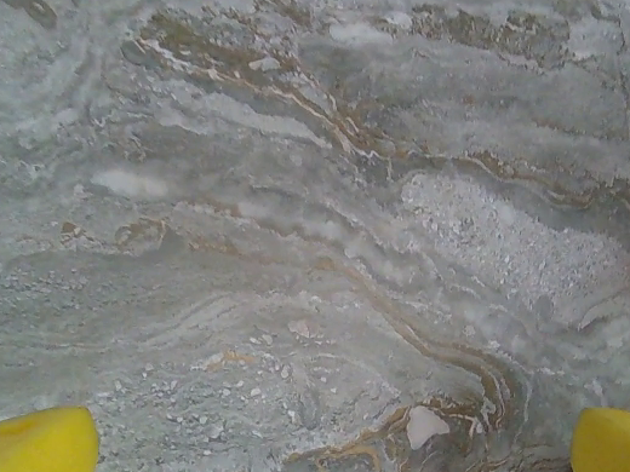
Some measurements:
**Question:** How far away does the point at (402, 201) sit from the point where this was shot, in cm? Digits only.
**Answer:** 25.6

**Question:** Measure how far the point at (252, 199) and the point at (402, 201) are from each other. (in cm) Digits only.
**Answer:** 8.0

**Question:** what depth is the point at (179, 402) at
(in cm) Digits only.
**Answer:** 20.1

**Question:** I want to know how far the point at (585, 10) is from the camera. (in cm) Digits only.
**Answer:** 33.9

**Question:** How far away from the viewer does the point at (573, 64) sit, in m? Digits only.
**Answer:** 0.320

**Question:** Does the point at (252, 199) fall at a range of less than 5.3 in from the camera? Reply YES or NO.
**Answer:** NO

